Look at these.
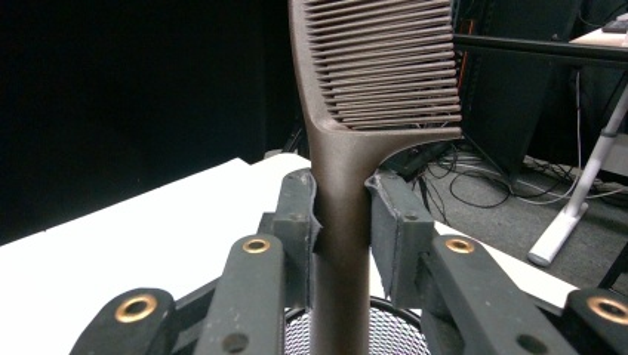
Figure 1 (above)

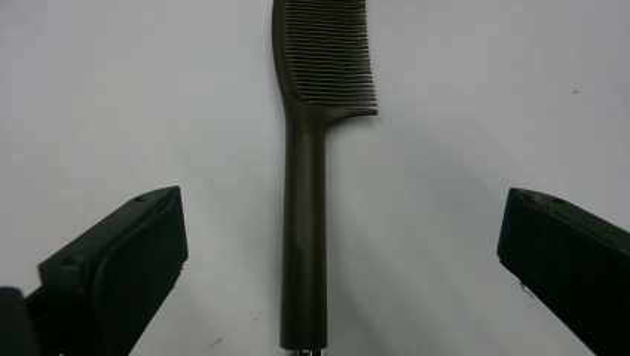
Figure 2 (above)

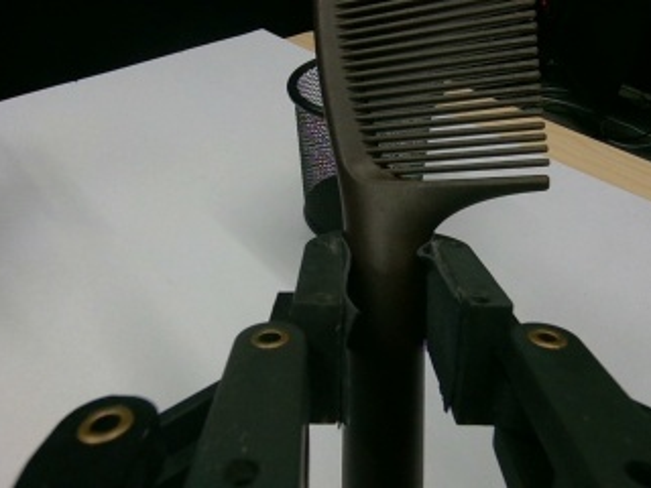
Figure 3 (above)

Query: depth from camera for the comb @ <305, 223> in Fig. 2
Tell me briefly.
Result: Around 13.6 centimeters.
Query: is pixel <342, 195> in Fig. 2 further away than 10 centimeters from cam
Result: yes
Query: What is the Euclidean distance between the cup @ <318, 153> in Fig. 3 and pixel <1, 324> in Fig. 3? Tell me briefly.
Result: It comes to 20.8 centimeters.
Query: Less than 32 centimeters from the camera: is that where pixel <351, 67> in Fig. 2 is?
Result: yes
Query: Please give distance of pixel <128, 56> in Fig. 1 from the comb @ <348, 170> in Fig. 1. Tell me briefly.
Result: That's roughly 73.0 centimeters.
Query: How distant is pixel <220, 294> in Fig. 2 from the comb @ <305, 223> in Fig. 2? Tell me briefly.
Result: Approximately 5.2 centimeters.
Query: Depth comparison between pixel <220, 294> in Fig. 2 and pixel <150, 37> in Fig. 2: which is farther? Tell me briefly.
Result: Pixel <150, 37> in Fig. 2 is farther.
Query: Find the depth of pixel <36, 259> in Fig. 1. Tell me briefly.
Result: The depth is 31.4 centimeters.
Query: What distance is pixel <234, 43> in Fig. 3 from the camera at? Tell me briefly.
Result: Looks like 56.7 centimeters.
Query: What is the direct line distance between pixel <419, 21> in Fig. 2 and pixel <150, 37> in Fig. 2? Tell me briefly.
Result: About 15.1 centimeters apart.
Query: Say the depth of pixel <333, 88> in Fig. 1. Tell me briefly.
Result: Estimated at 10.1 centimeters.
